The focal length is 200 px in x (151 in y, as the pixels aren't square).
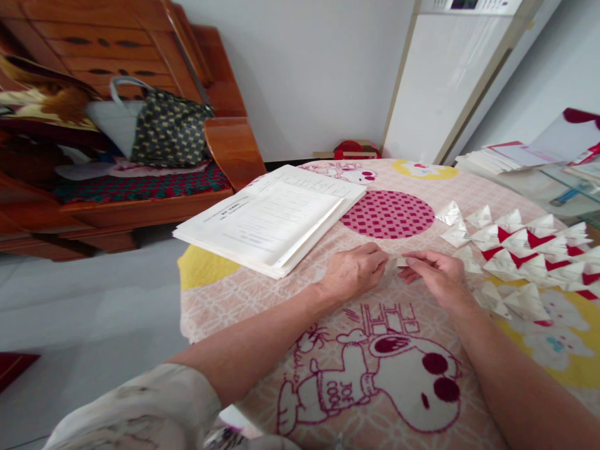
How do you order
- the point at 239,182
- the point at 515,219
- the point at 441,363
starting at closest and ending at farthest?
1. the point at 441,363
2. the point at 515,219
3. the point at 239,182

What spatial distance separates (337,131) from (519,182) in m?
1.072

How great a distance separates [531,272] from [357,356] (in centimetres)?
36.7

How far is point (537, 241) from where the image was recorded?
32.5 centimetres

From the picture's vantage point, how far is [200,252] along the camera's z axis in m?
0.419

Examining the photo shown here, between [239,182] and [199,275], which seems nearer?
[199,275]

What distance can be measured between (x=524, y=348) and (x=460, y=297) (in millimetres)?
154

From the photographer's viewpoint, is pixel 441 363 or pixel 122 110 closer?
pixel 441 363

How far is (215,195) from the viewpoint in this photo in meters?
0.869

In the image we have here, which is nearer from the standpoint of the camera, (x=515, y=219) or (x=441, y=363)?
(x=441, y=363)

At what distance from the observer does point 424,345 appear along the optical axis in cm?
23.1

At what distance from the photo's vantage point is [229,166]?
78.2cm

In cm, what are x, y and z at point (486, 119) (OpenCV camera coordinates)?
(106.1, -81.4, 92.2)

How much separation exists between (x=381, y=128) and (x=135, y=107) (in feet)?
3.752

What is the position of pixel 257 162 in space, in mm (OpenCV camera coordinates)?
(-136, -296, 792)

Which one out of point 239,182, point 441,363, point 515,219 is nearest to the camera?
point 441,363

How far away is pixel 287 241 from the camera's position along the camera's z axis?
1.261ft

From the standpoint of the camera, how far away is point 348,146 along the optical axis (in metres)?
1.286

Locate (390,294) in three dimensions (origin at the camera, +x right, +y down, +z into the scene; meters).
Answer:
(0.151, 0.155, 0.296)

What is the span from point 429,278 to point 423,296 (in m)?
0.077

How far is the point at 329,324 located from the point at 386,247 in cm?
20.5

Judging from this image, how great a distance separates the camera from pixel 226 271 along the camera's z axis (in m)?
0.380

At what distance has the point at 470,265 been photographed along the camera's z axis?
11.77 inches
